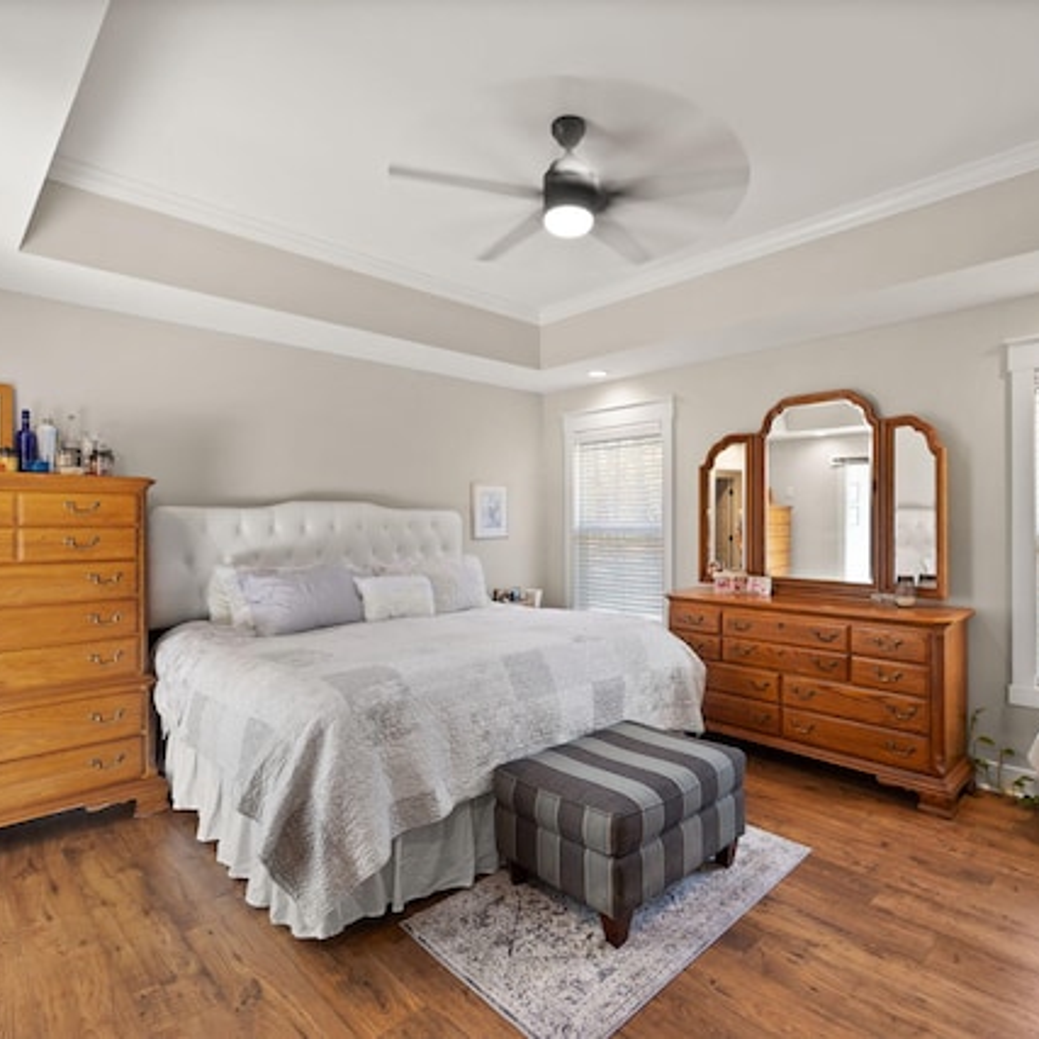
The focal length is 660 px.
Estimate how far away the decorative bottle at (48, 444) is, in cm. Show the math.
Edges: (45, 418), (51, 471)
Physical size ~ 24.7 cm
Size in the image = sqrt((51 - 45)**2 + (471 - 418)**2) = 53 px
Distance = focal length * physical size / size in the image = 660 * 24.7 / 53 = 307.6 cm
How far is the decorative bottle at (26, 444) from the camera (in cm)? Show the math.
Edges: (22, 409), (28, 472)
Physical size ~ 28.5 cm
Size in the image = sqrt((28 - 22)**2 + (472 - 409)**2) = 63 px
Distance = focal length * physical size / size in the image = 660 * 28.5 / 63 = 298.6 cm
